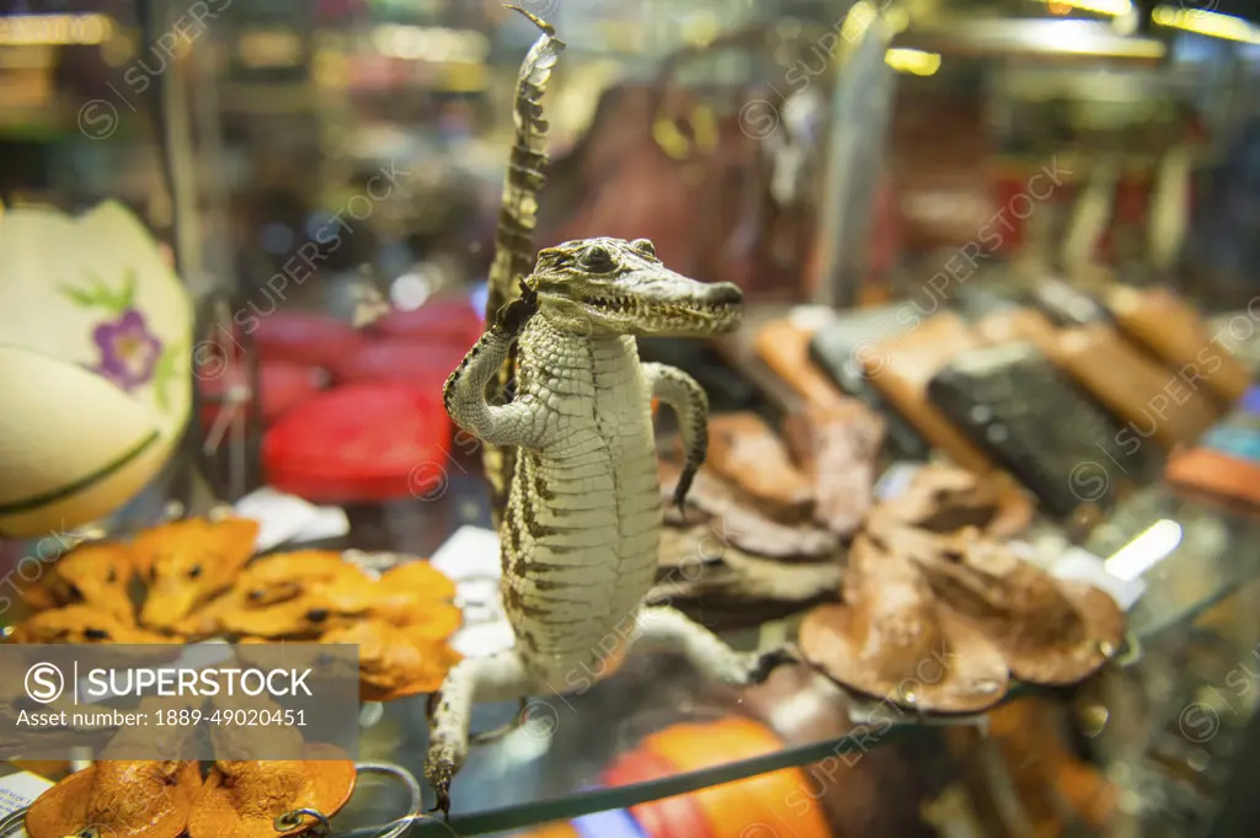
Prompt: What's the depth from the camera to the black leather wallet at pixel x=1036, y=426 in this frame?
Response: 413mm

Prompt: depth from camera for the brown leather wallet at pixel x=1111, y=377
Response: 456mm

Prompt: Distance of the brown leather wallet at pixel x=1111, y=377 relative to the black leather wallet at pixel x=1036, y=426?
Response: 68mm

